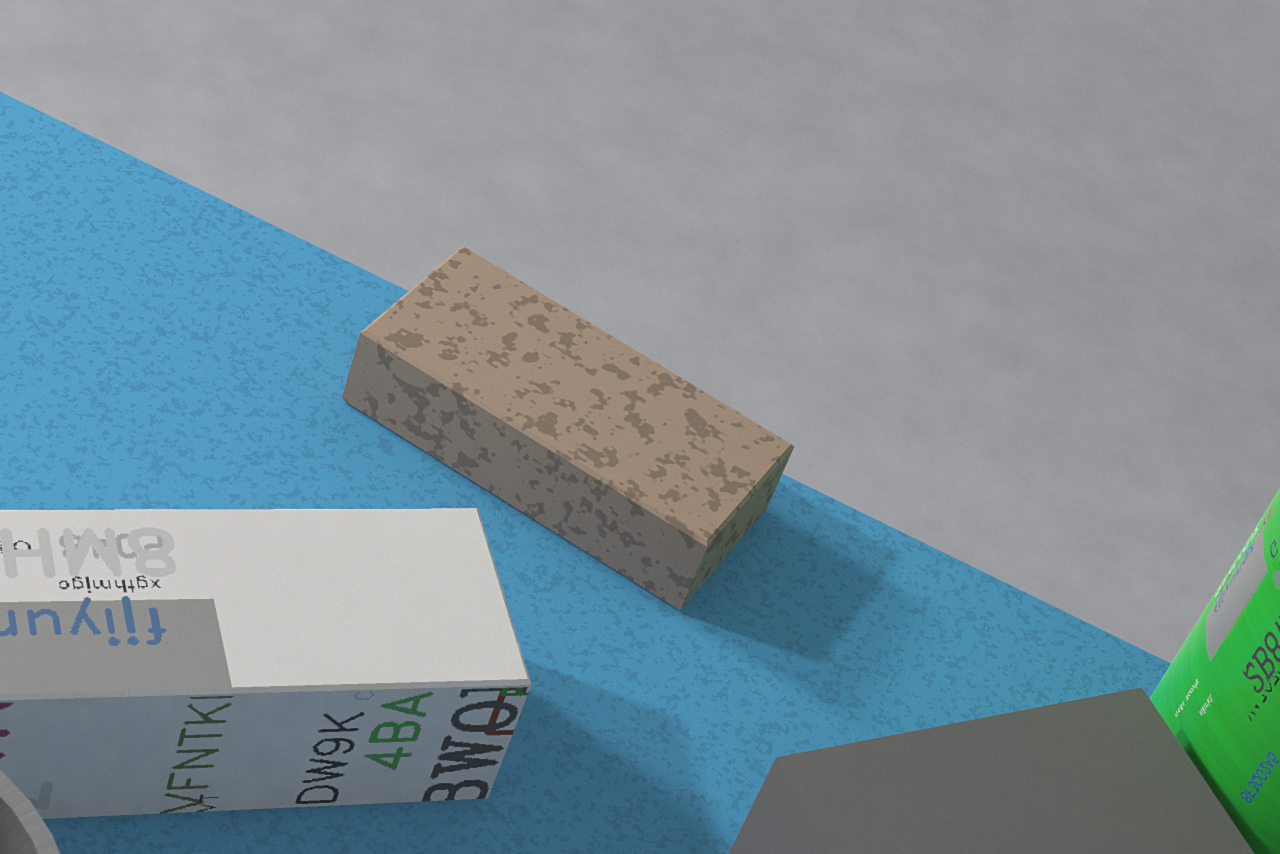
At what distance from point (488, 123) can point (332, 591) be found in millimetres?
1648

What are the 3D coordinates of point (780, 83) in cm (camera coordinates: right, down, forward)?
(11.8, -28.9, 228.4)

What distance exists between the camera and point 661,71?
7.374 ft

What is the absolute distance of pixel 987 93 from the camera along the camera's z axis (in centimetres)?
236.2

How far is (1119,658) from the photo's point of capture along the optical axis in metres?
0.61

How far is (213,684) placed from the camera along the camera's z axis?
482 millimetres

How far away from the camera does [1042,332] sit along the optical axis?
7.008 ft

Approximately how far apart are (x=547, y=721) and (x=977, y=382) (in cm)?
154.9

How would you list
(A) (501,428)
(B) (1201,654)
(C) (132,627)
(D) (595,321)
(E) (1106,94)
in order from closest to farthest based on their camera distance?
(C) (132,627), (B) (1201,654), (A) (501,428), (D) (595,321), (E) (1106,94)

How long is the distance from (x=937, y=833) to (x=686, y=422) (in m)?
0.14

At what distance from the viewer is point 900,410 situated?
6.620ft

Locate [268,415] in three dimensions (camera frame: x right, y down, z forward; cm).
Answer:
(-8.0, -0.2, 58.6)

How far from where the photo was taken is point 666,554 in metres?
0.57

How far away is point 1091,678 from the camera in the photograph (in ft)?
1.97

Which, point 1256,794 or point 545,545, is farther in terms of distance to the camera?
point 545,545

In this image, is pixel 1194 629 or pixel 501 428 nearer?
pixel 1194 629

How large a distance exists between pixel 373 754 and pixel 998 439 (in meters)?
1.55
